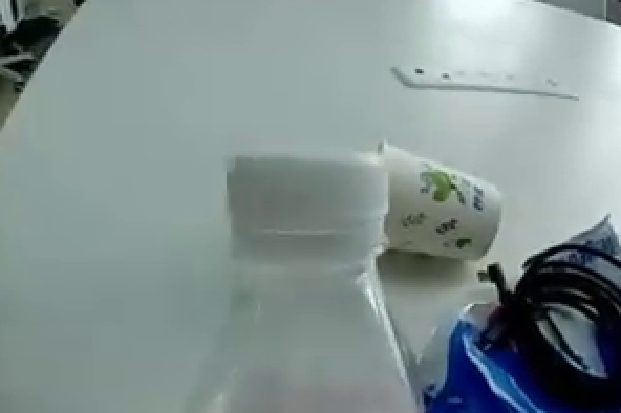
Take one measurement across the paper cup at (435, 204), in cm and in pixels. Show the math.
Real span ≈ 5.3 cm
Edges: (428, 253), (442, 166)
Span in the image = √((442 - 428)² + (253 - 166)²) = 88 px
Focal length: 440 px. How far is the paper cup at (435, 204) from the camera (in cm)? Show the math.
Distance = focal length × real span / span in the image = 440 × 5.3 / 88 = 26.5 cm
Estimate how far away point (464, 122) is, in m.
0.423
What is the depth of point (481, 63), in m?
0.550
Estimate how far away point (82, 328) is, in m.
0.231
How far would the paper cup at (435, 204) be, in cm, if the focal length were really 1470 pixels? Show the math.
Distance = focal length × real span / span in the image = 1470 × 5.3 / 88 = 88.5 cm
